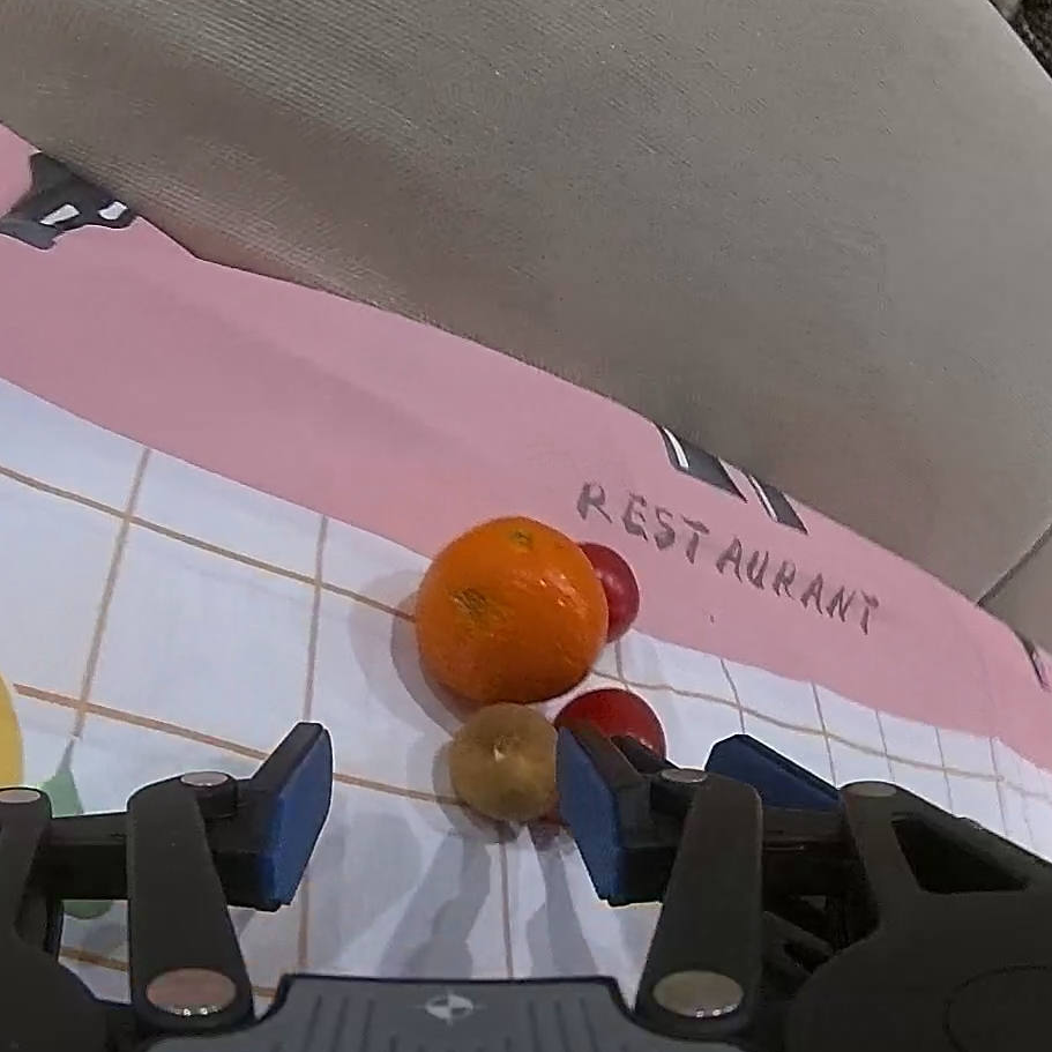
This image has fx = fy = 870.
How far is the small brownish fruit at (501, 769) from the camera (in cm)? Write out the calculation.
Real size ≈ 2.6 cm
Edge pixels: (501, 704), (501, 822)
Size in the image = 822 - 704 = 118 px
Depth = focal length * real size / size in the image = 870 * 2.6 / 118 = 19.2 cm
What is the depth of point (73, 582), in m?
0.17
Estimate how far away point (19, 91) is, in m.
0.24
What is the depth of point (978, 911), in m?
0.06
